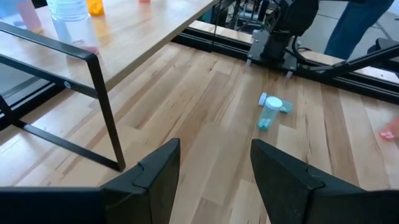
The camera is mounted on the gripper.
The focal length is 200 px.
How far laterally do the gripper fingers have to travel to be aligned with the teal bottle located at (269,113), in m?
0.107 m right.
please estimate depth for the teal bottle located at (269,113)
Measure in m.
~0.346 m.
